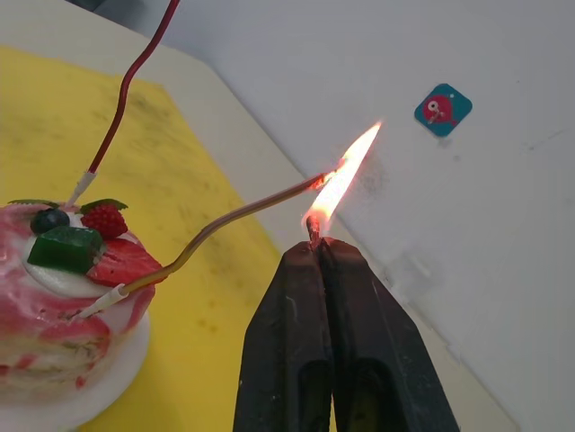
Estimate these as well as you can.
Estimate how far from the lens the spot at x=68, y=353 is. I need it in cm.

15.1 cm.

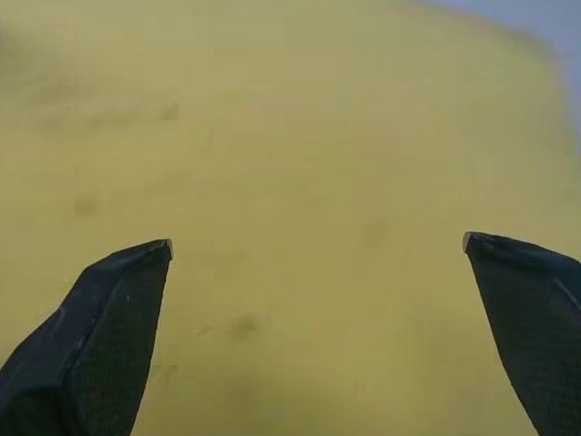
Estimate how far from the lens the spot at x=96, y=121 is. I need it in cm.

18.7 cm.

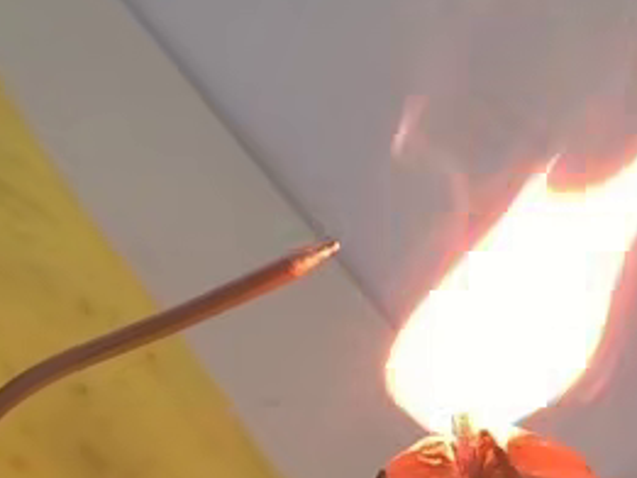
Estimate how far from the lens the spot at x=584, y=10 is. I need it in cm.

67.5 cm.

